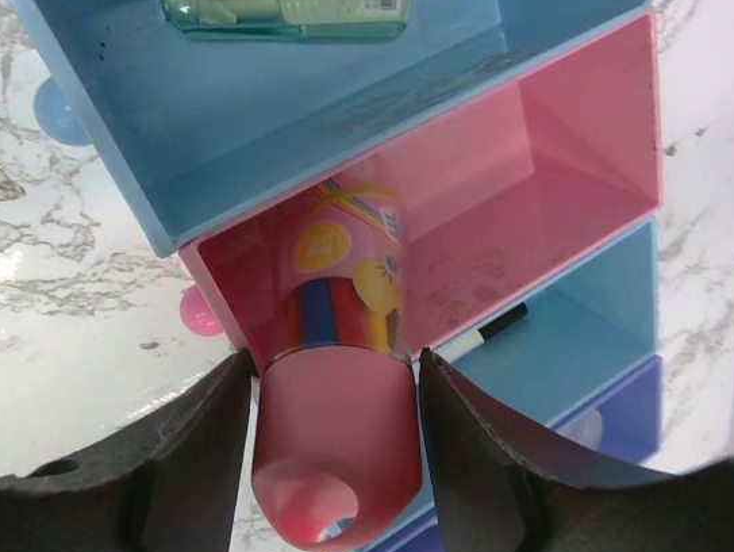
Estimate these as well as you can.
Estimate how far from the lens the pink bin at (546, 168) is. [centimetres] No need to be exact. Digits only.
26
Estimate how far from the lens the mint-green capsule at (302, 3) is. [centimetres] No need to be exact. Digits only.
18
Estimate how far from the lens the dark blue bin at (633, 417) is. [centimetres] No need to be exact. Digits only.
29
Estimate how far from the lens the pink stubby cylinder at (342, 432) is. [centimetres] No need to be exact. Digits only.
12
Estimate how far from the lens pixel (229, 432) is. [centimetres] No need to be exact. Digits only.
11
